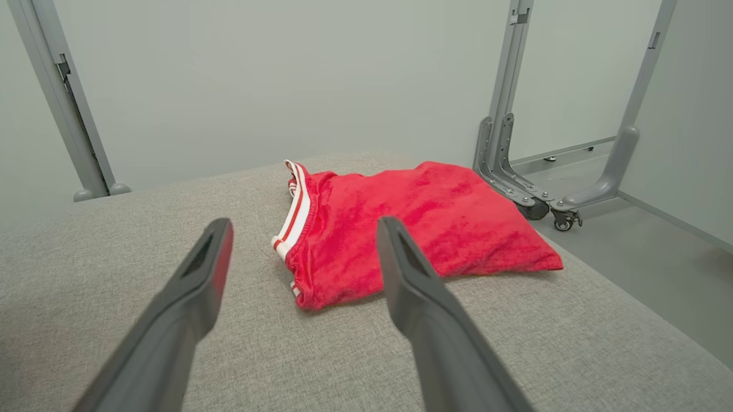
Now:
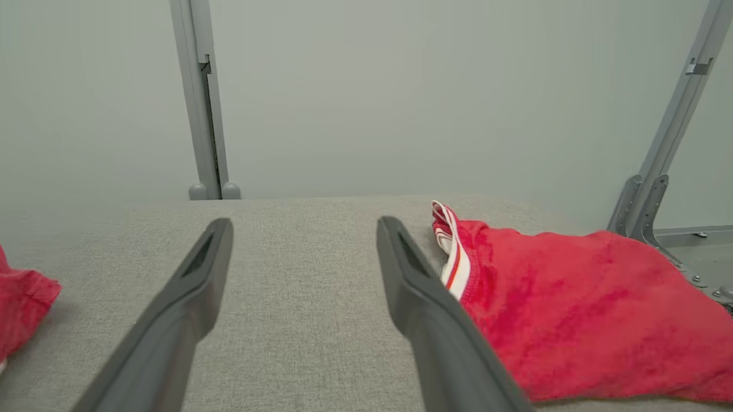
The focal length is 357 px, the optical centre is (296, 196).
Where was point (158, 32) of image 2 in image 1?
[2, 35]
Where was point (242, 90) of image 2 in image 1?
[109, 86]
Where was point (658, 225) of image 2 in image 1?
[513, 156]
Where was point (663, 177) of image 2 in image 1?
[508, 115]
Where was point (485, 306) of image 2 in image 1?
[319, 235]
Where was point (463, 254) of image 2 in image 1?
[306, 199]
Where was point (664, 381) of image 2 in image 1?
[457, 264]
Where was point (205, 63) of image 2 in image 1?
[62, 63]
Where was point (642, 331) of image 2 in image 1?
[441, 229]
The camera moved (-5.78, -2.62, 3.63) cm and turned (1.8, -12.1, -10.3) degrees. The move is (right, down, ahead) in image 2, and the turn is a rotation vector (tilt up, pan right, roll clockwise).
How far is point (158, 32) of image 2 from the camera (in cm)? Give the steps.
Match in image 1: (2, 35)
Lens distortion: too large to triangulate
Depth ~ 66.2 cm
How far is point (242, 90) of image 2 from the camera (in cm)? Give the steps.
Match in image 1: (109, 86)
Lens distortion: small
Corrected for the turn = (109, 86) rotated by (-1.8, 12.1, 10.3) degrees = (217, 83)
Disparity in x = 217 - 242 = -25 px
Pixels from centre = 217 - 296 = -79 px
Depth = (focal length * move right - pixels from centre * move ahead) / disparity = (357 * (-5.78) - (-79) * 3.63) / (-25) = (-2063.46 - (-286.77)) / (-25) = -1776.69 / (-25) = 71.1 cm
